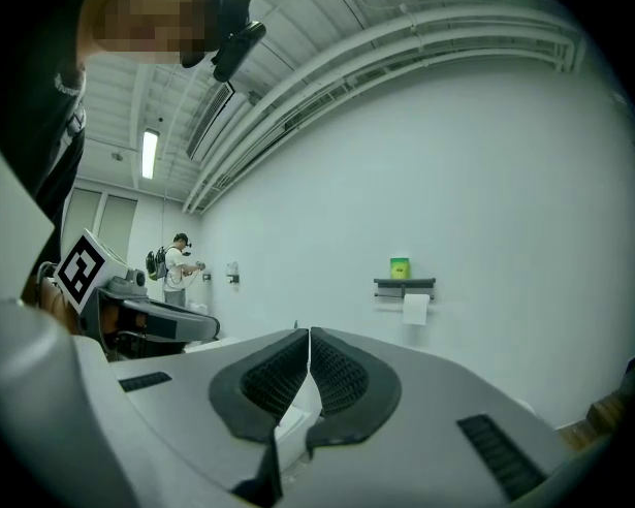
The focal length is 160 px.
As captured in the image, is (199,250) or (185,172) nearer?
(185,172)

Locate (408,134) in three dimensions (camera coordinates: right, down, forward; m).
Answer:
(0.594, -0.765, 0.777)

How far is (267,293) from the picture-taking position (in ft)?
4.574

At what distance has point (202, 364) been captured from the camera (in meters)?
0.048

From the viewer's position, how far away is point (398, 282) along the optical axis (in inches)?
27.23

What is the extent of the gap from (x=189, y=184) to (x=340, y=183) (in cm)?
332.6

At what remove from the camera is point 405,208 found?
2.571 ft

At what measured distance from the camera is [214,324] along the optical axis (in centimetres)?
14.8

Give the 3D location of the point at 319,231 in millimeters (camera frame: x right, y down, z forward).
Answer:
(15, -161, 1118)

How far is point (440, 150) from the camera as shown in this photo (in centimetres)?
66.4

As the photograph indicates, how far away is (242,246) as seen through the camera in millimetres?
1792

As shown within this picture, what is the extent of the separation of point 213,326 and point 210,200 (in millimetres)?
3665

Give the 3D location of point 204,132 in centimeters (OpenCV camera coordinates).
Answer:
(-127.5, -139.3, 124.8)

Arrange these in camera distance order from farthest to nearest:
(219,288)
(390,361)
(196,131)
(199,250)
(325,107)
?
1. (199,250)
2. (219,288)
3. (196,131)
4. (325,107)
5. (390,361)

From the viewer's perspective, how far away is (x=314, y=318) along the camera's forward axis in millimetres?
1060

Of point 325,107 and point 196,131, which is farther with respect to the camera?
point 196,131

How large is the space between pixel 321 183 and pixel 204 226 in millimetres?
3205

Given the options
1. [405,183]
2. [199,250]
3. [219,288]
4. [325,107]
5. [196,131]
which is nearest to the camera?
[405,183]

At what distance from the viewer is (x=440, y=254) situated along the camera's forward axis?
66.1cm

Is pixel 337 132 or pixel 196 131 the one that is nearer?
pixel 337 132

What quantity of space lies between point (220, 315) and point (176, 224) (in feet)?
8.494

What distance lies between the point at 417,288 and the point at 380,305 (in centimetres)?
21.8

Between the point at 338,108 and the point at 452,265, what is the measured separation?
157.5 centimetres
